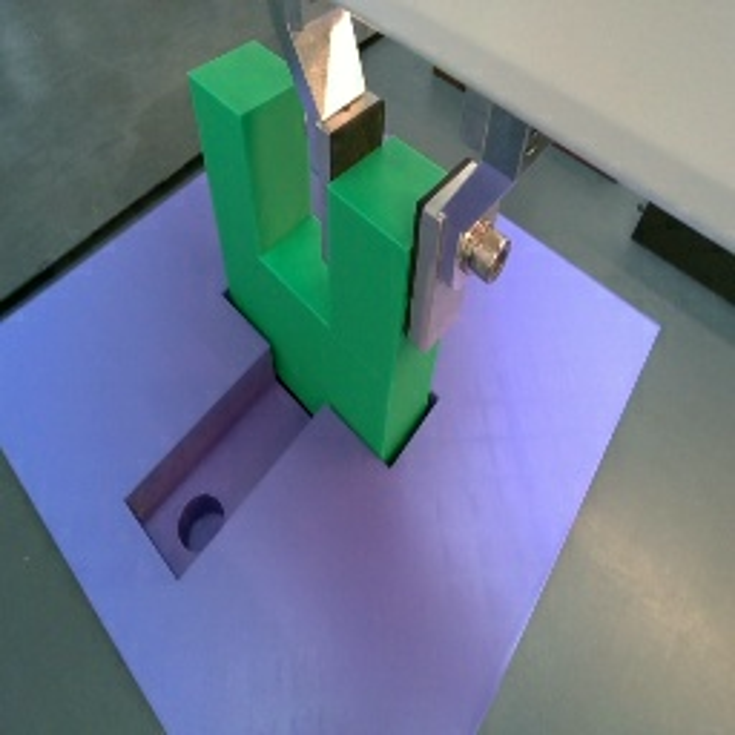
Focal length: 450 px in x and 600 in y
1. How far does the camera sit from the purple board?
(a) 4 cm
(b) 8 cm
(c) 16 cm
c
